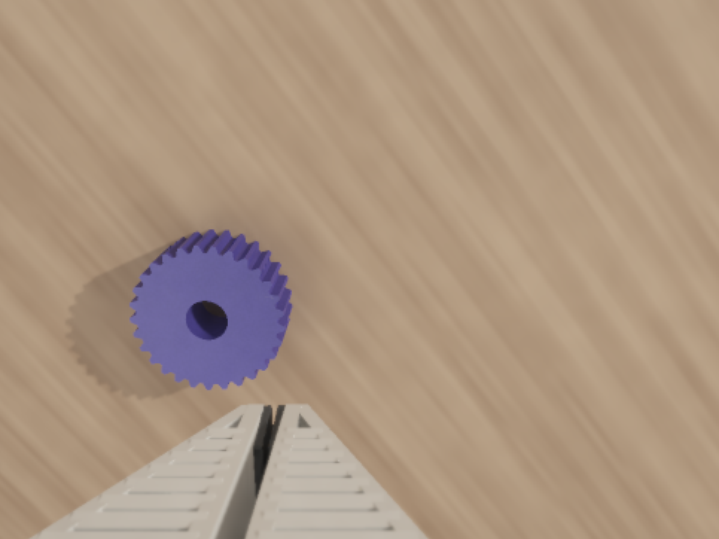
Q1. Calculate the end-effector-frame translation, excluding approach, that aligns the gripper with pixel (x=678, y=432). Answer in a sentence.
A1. In the plane perpendicular to the gripper's axis, the tool must move to align with pixel (x=678, y=432) by 4.3in to the right and 1.4in down.

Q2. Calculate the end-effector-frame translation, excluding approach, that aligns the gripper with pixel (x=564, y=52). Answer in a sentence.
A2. In the plane perpendicular to the gripper's axis, the tool must move to align with pixel (x=564, y=52) by 2.6in to the right and 2.7in up.

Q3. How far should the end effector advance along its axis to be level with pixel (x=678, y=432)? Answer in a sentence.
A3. Along the tool axis, pixel (x=678, y=432) sits beyond the tool tip by 2.3in.

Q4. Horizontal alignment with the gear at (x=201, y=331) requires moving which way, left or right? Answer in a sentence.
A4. Relative to my fingers, the gear at (x=201, y=331) is on my left.

